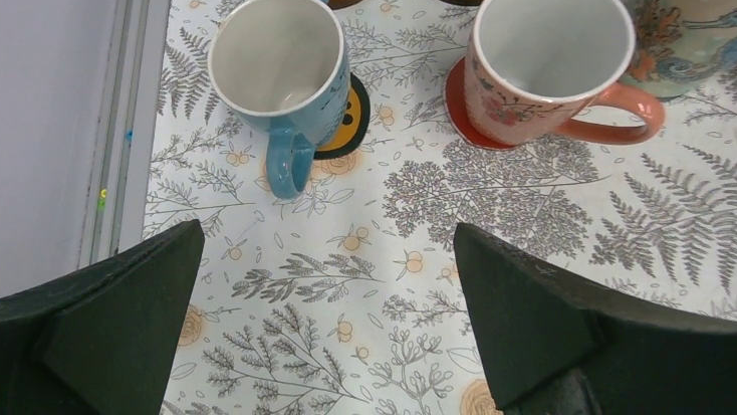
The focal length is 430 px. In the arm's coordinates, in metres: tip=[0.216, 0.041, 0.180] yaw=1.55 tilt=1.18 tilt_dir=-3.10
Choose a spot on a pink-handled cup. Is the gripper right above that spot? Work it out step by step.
Pink-handled cup: at (553, 33)
Going straight down, the gripper lands at: (363, 274)
Gap right in the image ≈ 0.129 m
Gap up in the image ≈ 0.142 m
Image right, in the arm's axes = (cos(yaw), sin(yaw)) = (cos(1.55), sin(1.55)) = (0.021, 1.000)
Image up, in the arm's axes = (-sin(yaw), cos(yaw)) = (-1.000, 0.021)
Move = gap right · image right + gap up · image up = 0.129 · (0.021, 1.000) + 0.142 · (-1.000, 0.021) = (-0.139, 0.132) m
New position = tip + move = (0.216, 0.041) + (-0.139, 0.132) = (0.077, 0.173) m
Distance to move = √((-0.139)² + 0.132²) = 0.192 m
Lined up (within 0.02 m)? 0.192 ≥ 0.02, so no
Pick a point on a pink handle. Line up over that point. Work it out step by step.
Pink handle: at (624, 97)
Going straight down, the gripper lands at: (363, 274)
Gap right in the image ≈ 0.152 m
Gap up in the image ≈ 0.086 m
Image right, in the arm's axes = (cos(yaw), sin(yaw)) = (cos(1.55), sin(1.55)) = (0.021, 1.000)
Image up, in the arm's axes = (-sin(yaw), cos(yaw)) = (-1.000, 0.021)
Move = gap right · image right + gap up · image up = 0.152 · (0.021, 1.000) + 0.086 · (-1.000, 0.021) = (-0.083, 0.154) m
New position = tip + move = (0.216, 0.041) + (-0.083, 0.154) = (0.133, 0.195) m
Distance to move = √((-0.083)² + 0.154²) = 0.175 m
Lined up before moving (within 0.02 m)? 0.175 ≥ 0.02, so no
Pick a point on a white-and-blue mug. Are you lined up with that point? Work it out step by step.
White-and-blue mug: at (278, 58)
Going straight down, the gripper lands at: (363, 274)
Gap right in the image ≈ -0.054 m
Gap up in the image ≈ 0.149 m
Image right, in the arm's axes = (cos(yaw), sin(yaw)) = (cos(1.55), sin(1.55)) = (0.021, 1.000)
Image up, in the arm's axes = (-sin(yaw), cos(yaw)) = (-1.000, 0.021)
Move = gap right · image right + gap up · image up = -0.054 · (0.021, 1.000) + 0.149 · (-1.000, 0.021) = (-0.150, -0.051) m
New position = tip + move = (0.216, 0.041) + (-0.150, -0.051) = (0.066, -0.010) m
Distance to move = √((-0.150)² + (-0.051)²) = 0.158 m
Lined up (within 0.02 m)? 0.158 ≥ 0.02, so no
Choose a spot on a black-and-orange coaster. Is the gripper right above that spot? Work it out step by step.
Black-and-orange coaster: at (346, 141)
Going straight down, the gripper lands at: (363, 274)
Gap right in the image ≈ -0.011 m
Gap up in the image ≈ 0.103 m
Image right, in the arm's axes = (cos(yaw), sin(yaw)) = (cos(1.55), sin(1.55)) = (0.021, 1.000)
Image up, in the arm's axes = (-sin(yaw), cos(yaw)) = (-1.000, 0.021)
Move = gap right · image right + gap up · image up = -0.011 · (0.021, 1.000) + 0.103 · (-1.000, 0.021) = (-0.103, -0.009) m
New position = tip + move = (0.216, 0.041) + (-0.103, -0.009) = (0.113, 0.032) m
Distance to move = √((-0.103)² + (-0.009)²) = 0.103 m
Lined up (within 0.02 m)? 0.103 ≥ 0.02, so no
